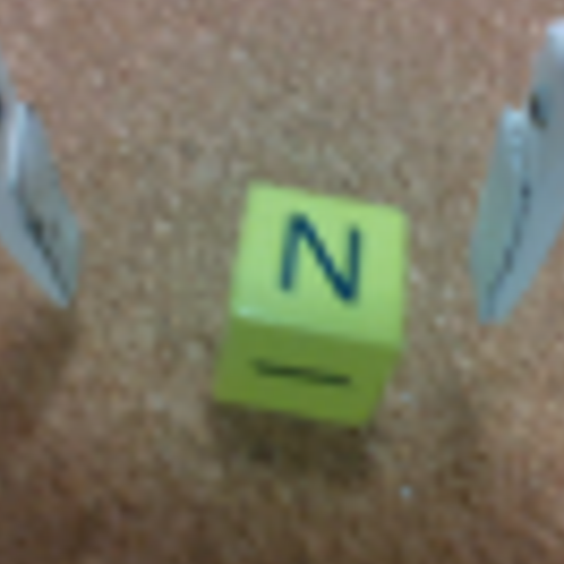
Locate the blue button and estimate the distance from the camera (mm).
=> no blue button in this image
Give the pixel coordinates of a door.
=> not in view
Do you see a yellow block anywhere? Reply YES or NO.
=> YES
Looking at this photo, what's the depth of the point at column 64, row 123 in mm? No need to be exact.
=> approximately 234 mm
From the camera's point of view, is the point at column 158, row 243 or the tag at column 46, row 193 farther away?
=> not in this picture
